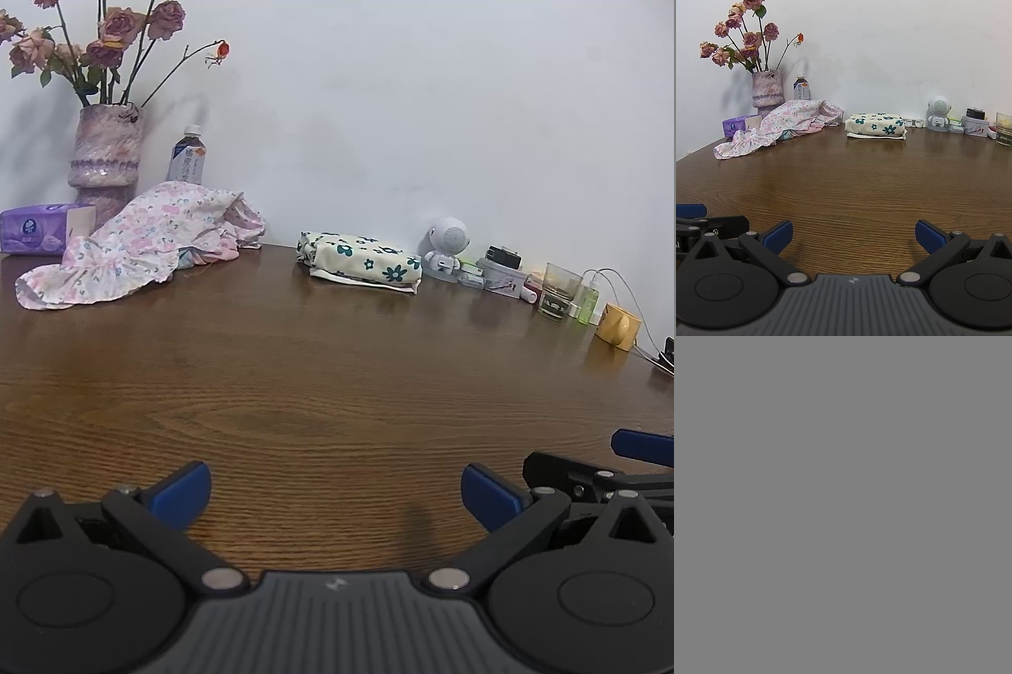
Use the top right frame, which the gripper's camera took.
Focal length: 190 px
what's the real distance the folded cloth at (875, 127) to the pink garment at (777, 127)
About 28.7 centimetres
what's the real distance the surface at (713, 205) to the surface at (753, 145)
About 25.2 centimetres
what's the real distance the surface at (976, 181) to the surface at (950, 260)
About 28.7 centimetres
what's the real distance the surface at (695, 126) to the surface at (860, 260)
About 137.8 centimetres
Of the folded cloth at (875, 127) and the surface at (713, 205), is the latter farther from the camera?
No
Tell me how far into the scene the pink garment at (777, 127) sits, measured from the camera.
About 54.7 centimetres
